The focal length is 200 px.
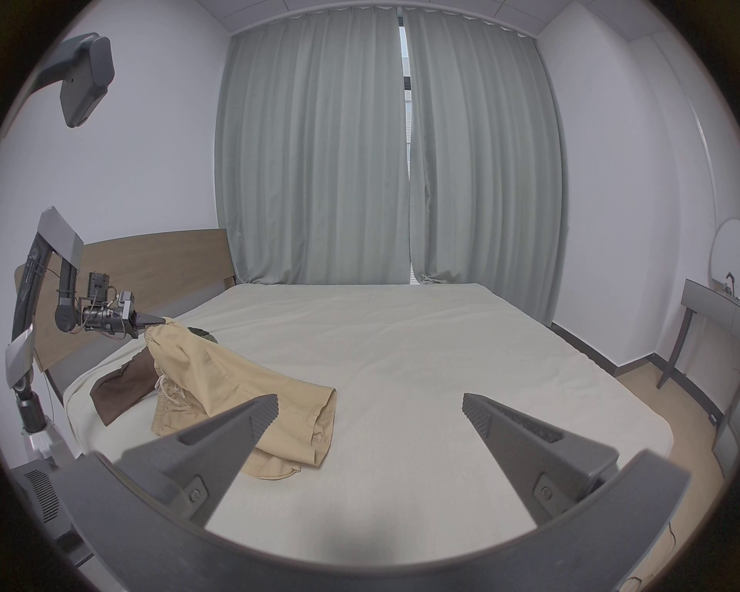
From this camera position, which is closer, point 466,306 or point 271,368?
point 271,368

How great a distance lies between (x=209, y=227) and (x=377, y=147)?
1.40m

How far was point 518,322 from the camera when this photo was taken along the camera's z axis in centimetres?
79.3

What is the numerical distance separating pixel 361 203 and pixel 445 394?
4.150 ft

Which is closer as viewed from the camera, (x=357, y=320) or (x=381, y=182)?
(x=357, y=320)

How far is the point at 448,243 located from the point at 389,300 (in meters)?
0.64

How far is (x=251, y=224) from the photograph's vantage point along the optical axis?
137.2 cm

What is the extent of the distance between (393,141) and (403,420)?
153.5cm

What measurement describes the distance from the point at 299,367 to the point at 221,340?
403mm

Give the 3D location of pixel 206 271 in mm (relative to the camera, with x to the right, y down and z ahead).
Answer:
(-1154, -178, 1168)

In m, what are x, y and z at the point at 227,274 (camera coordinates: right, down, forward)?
(-1.124, -0.175, 1.383)

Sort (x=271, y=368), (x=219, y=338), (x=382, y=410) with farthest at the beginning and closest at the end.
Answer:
(x=219, y=338)
(x=271, y=368)
(x=382, y=410)

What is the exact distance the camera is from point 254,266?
57.77 inches

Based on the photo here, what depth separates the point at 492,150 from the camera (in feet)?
3.62

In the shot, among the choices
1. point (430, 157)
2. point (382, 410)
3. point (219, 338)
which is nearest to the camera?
point (382, 410)

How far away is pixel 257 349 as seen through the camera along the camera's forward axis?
636 mm

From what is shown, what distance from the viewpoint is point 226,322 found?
0.82m

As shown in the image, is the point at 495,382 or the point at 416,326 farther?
the point at 416,326

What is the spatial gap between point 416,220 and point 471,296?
630 millimetres

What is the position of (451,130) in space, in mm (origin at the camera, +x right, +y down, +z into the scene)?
(560, -1134, 1062)

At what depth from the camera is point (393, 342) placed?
68.7 centimetres

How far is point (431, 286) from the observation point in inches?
54.25

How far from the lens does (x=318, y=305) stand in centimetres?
106.0
